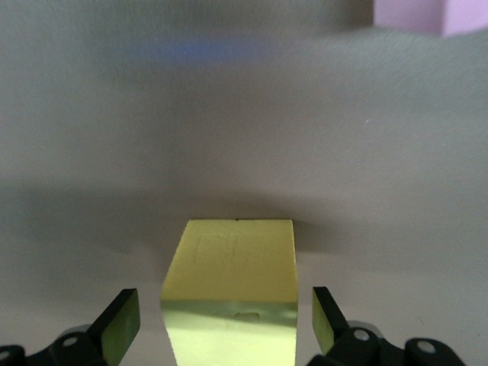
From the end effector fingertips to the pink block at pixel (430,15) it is one hundred forty-eight millimetres.
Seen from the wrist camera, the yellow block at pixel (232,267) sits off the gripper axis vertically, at twenty-five millimetres up.
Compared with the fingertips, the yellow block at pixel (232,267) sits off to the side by five millimetres to the right.
